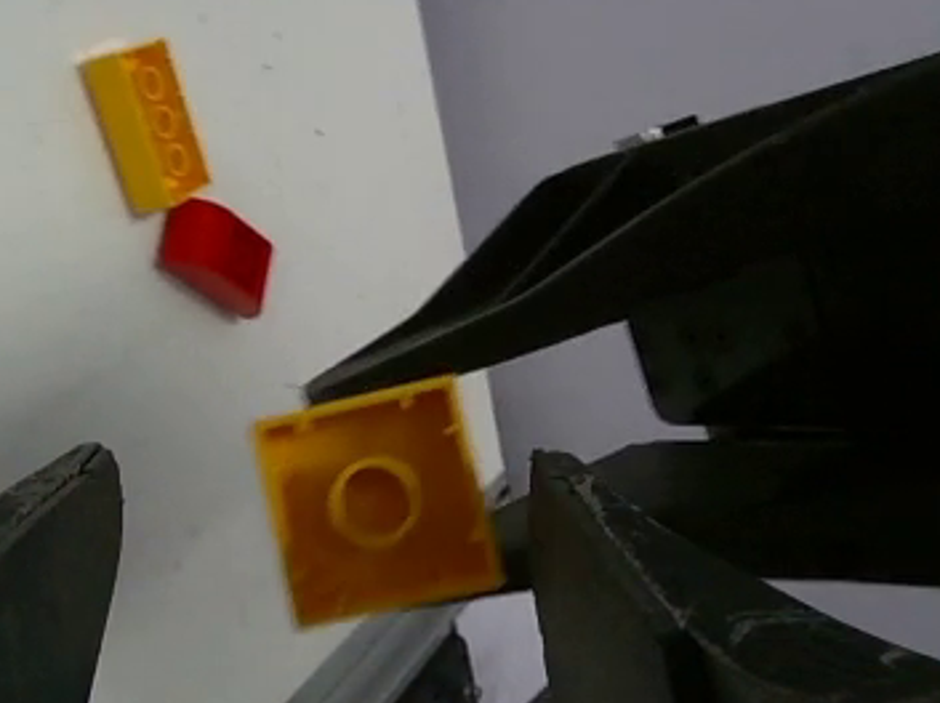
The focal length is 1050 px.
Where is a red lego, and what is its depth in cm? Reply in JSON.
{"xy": [209, 246], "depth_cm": 44.6}
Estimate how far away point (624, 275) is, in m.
0.166
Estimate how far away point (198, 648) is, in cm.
45.6
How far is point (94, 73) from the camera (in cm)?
41.1
